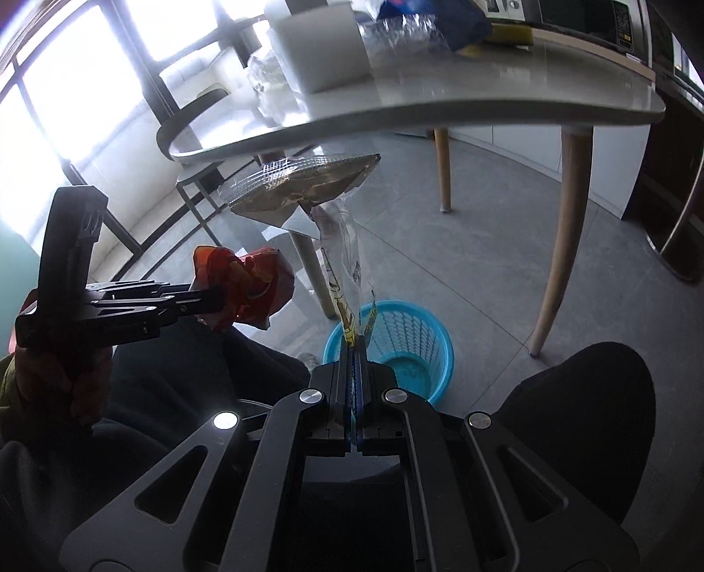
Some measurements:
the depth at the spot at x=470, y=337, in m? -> That's 0.739 m.
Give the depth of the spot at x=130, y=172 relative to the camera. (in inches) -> The camera is 80.8 in from the spot at x=130, y=172.
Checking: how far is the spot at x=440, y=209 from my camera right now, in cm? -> Somewhere near 107.5 cm.
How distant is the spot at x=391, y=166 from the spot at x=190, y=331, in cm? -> Straight line: 132.5 cm.
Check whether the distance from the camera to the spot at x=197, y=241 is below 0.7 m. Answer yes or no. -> No.
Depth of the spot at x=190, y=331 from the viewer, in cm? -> 35.3 cm or so.
